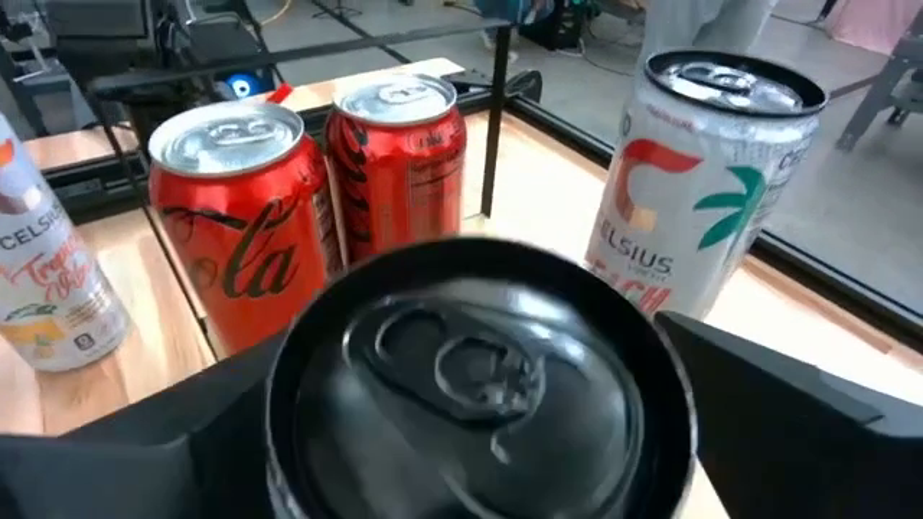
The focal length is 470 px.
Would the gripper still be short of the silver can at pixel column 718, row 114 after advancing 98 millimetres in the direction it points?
no
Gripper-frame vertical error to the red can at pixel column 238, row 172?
The gripper should go 2.7 centimetres up.
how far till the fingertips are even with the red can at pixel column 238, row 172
Around 6.2 centimetres forward.
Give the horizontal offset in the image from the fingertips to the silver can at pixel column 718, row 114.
Approximately 6.4 centimetres right.
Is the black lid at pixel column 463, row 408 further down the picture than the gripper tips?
Yes.
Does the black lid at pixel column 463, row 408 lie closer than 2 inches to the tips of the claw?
yes
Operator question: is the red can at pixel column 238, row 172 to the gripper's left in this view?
yes
